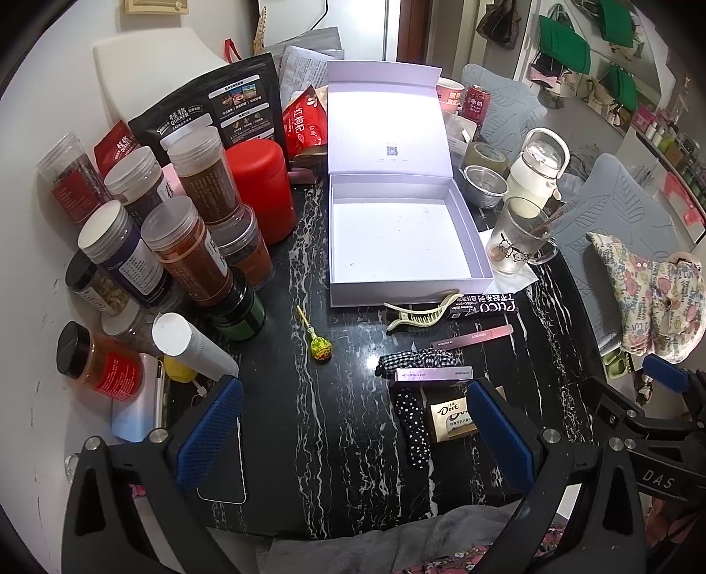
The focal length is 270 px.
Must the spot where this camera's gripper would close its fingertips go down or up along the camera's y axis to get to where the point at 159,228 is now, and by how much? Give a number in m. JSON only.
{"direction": "up", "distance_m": 0.097}

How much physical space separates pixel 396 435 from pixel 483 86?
101.9 centimetres

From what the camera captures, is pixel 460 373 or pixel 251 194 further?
pixel 251 194

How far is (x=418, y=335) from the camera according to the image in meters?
0.35

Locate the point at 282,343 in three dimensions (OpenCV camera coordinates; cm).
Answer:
(-9.0, 5.8, 34.5)

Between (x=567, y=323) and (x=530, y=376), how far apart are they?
13.8 centimetres

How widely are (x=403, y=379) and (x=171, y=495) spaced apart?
0.839 feet

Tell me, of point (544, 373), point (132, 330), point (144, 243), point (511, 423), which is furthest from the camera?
point (544, 373)

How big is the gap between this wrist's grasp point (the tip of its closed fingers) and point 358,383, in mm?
203

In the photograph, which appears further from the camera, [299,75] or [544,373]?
[299,75]

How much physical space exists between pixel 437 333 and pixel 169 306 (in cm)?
33.7

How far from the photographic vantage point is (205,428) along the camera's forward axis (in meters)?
0.07

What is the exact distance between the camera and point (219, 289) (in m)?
0.27

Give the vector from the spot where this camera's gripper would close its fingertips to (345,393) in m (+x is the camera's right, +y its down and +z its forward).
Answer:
(-0.007, 0.080, 0.184)

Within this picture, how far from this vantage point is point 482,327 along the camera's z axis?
35.6 centimetres

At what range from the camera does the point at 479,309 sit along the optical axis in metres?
0.35

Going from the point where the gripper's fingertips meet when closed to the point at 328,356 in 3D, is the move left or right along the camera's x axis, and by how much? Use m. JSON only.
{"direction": "left", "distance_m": 0.029}

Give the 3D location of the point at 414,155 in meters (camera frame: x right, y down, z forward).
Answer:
(0.112, -0.254, 0.423)

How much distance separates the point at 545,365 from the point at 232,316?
43.9 cm

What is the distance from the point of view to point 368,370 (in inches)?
12.95

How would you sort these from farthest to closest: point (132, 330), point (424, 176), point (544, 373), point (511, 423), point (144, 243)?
point (424, 176), point (544, 373), point (132, 330), point (144, 243), point (511, 423)

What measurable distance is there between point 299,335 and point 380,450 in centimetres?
17.8

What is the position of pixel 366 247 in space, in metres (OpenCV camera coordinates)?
(0.022, -0.079, 0.414)

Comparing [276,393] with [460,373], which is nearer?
[460,373]

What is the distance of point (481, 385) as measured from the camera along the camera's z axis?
9.7 centimetres

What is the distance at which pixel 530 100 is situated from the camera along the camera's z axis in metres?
0.49

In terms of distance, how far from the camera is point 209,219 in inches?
10.75
